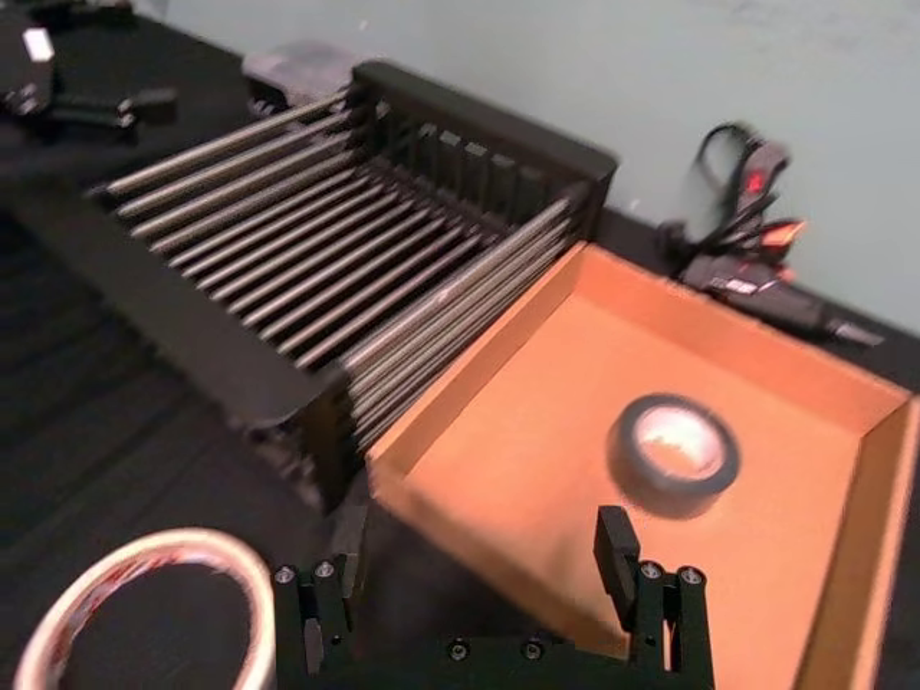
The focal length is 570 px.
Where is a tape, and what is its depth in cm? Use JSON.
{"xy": [676, 456], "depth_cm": 30.0}
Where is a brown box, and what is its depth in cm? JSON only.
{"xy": [493, 466], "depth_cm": 29.0}
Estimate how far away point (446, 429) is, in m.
0.303
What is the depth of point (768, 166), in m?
0.350
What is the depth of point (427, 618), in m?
0.239
